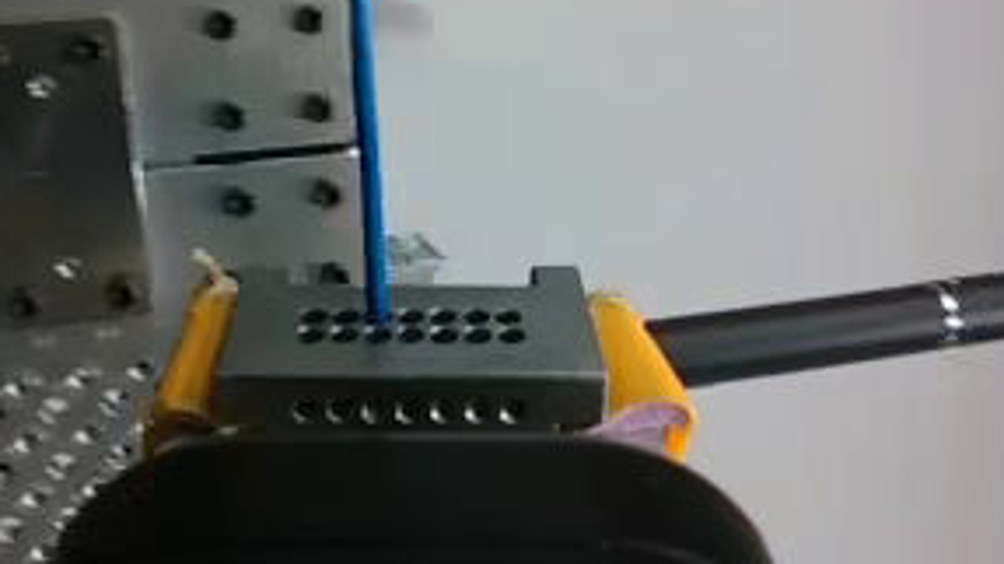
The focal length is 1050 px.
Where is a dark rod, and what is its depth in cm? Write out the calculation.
Position in the image: (911, 310)
Endpoints: (890, 290), (899, 356)
Span in pixels = sqrt((899 - 890)^2 + (356 - 290)^2) = 67 px
True span ≈ 2.8 cm
Distance = focal length * true span / span in pixels = 1050 * 2.8 / 67 = 43.9 cm
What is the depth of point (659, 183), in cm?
41.8
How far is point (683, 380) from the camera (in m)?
0.441
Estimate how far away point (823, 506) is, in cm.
46.5
